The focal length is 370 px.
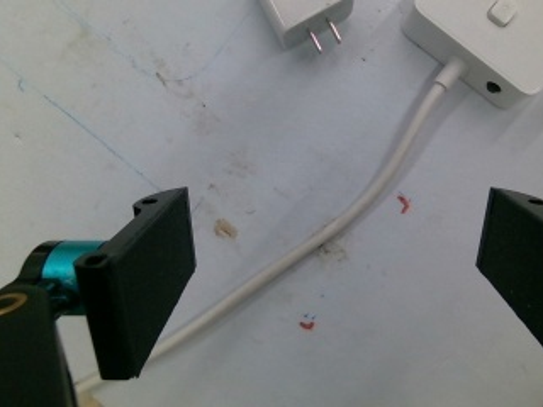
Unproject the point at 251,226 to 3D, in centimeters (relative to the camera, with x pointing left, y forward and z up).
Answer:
(1.2, 23.6, -1.4)

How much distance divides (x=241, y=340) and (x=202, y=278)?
0.152ft

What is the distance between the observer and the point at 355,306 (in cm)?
22.7

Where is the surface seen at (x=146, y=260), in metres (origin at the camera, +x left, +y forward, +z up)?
(0.027, 0.083, -0.012)

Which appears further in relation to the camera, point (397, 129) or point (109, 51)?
point (109, 51)

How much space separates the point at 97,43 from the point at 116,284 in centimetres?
23.0

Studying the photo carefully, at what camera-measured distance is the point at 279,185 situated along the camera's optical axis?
0.23 m

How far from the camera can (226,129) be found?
0.24m

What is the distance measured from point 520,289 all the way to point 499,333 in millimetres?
163

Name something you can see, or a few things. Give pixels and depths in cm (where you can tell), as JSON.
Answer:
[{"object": "white cord", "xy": [343, 223]}, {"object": "power strip", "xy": [513, 39], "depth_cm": 18.6}]

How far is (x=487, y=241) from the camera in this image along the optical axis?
10.7 cm

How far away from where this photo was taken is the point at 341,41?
0.23m

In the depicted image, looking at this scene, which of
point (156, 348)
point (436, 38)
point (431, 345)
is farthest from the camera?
point (156, 348)

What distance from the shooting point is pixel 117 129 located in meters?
0.25

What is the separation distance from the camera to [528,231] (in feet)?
0.27

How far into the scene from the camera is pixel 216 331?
24.0cm

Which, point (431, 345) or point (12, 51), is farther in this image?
point (12, 51)

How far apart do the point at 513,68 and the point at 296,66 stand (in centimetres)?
12.3
